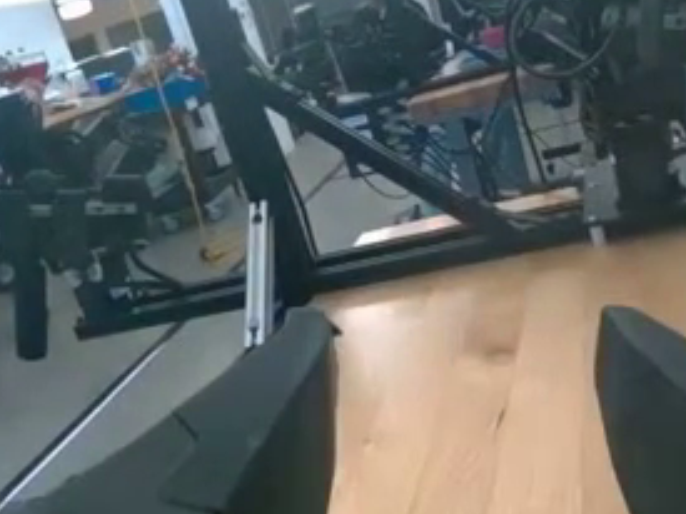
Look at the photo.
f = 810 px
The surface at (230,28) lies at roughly 0.702 meters from the camera.
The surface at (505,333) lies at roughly 0.595 meters from the camera.
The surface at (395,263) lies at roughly 0.773 meters from the camera.
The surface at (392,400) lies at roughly 0.557 meters from the camera.
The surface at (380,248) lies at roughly 0.808 meters from the camera.
